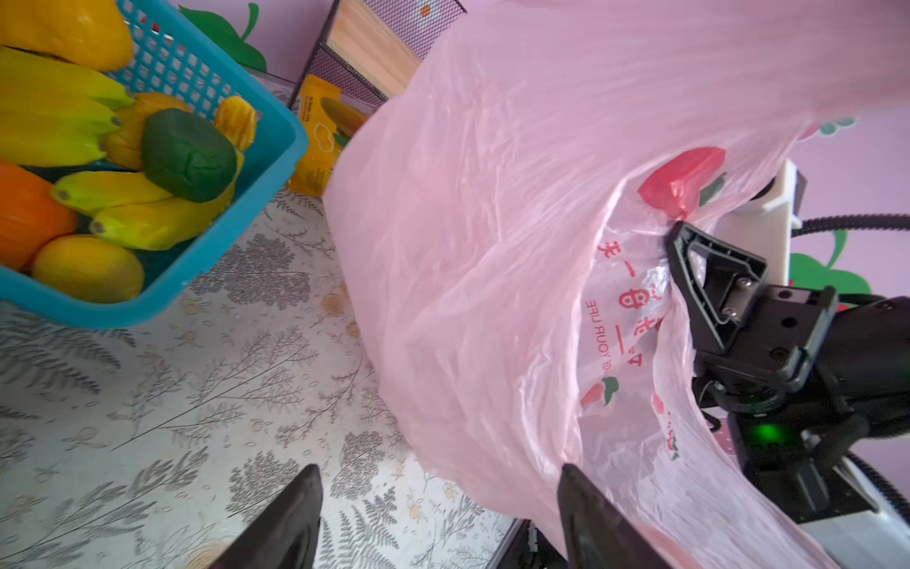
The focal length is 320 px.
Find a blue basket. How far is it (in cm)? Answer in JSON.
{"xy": [181, 66], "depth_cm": 30.3}
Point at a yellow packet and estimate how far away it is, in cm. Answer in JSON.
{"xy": [308, 182], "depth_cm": 40.9}
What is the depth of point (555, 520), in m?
0.16
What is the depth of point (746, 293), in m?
0.19
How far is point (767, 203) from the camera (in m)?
0.20
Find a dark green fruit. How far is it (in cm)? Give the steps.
Pixel: (187, 152)
Edge pixels: (174, 195), (200, 117)
Span in the image = sqrt((200 - 174)**2 + (195 - 117)**2) = 82 px
True span ~ 6.7 cm
Depth = focal length * true span / span in the image = 320 * 6.7 / 82 = 26.1 cm
